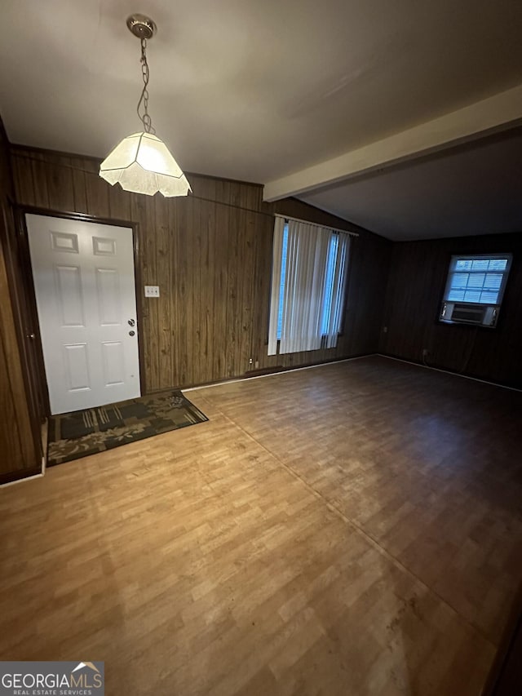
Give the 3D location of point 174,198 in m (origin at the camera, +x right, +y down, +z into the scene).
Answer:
(-0.97, -1.68, 3.14)

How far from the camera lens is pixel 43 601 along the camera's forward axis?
4.10 ft

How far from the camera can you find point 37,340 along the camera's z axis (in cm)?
265

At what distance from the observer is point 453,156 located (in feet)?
8.14

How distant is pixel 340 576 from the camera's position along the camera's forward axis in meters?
1.43

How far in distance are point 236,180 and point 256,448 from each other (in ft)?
10.2

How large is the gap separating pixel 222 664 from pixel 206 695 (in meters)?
0.10

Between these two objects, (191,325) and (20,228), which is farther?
(191,325)

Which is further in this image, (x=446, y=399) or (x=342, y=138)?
(x=446, y=399)

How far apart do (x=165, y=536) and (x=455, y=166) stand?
3836mm

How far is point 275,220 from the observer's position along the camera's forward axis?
12.8 feet

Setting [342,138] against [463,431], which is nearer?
[342,138]

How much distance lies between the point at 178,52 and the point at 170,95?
39 cm

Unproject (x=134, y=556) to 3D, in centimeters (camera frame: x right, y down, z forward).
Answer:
(-67, 110, 147)

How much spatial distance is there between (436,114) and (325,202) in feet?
7.28

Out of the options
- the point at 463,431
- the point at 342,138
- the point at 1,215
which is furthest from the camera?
the point at 463,431

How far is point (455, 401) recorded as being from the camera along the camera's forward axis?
382cm

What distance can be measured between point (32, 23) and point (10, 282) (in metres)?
1.31

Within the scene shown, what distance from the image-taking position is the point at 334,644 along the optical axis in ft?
3.79

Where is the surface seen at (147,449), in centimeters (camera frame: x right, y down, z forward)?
(-98, 87, 239)

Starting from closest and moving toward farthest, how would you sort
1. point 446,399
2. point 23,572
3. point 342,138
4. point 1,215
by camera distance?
1. point 23,572
2. point 1,215
3. point 342,138
4. point 446,399

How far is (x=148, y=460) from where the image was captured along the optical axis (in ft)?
7.36

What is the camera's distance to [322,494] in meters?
1.97
